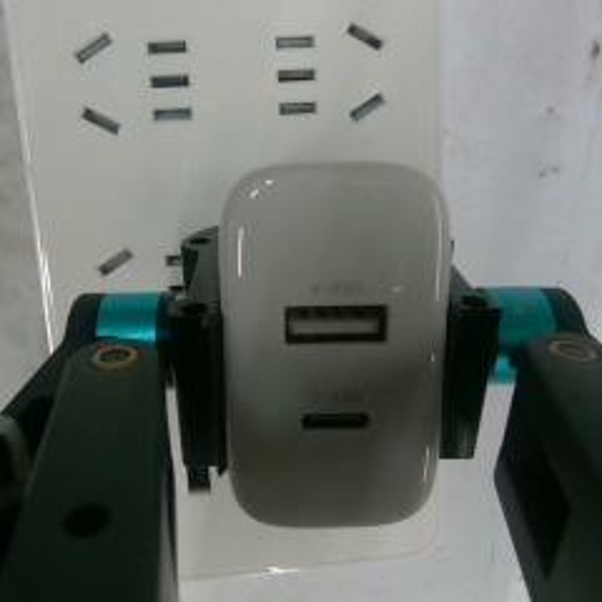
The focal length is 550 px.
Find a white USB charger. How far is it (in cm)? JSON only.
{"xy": [327, 344], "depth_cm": 8.8}
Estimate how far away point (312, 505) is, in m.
0.09
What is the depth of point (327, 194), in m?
0.09
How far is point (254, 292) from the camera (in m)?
0.09
